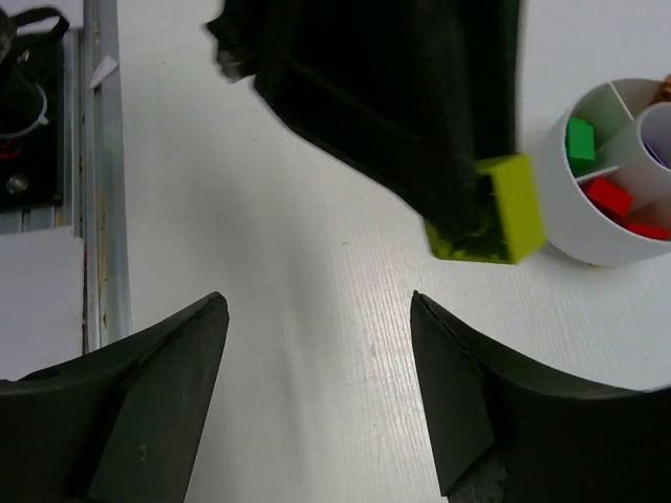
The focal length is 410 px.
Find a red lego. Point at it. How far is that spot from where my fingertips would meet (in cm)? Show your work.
Where the fingertips would meet: at (318, 303), depth ~ 14.9 cm
Red lego: at (611, 198), depth ~ 31.4 cm
Ahead = object depth - fingertip depth = 31.4 - 14.9 = 16.5 cm
Right of the fingertips ~ 21.9 cm
Down from the fingertips ~ -6.2 cm
Distance = sqrt(ahead**2 + right**2 + down**2) = sqrt(16.5**2 + 21.9**2 + (-6.2)**2) = 28.1 cm
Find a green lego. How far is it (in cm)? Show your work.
Pixel: (581, 152)
Edges: (566, 147), (594, 147)
Apparent size = 594 - 566 = 28 px
True size ~ 2.2 cm
Distance = focal length * true size / apparent size = 410 * 2.2 / 28 = 32.2 cm
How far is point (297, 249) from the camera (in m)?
0.390
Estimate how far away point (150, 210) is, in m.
0.397
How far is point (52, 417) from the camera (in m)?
0.059
